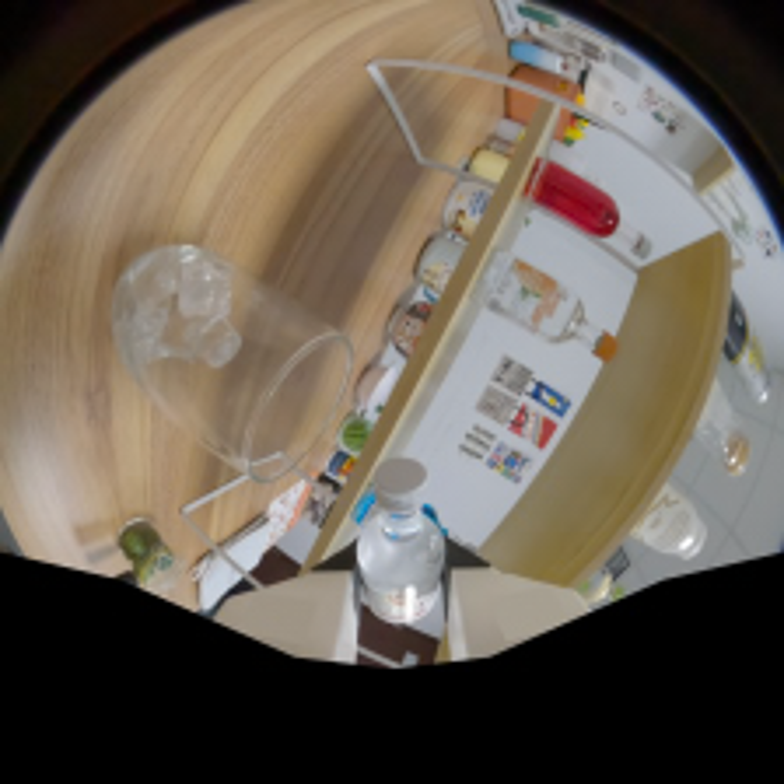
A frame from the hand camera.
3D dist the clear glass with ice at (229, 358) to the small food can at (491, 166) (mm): 621
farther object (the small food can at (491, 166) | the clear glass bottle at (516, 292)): small food can
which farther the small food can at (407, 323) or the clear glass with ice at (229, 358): small food can
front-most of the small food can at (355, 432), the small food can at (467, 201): small food can at (467, 201)
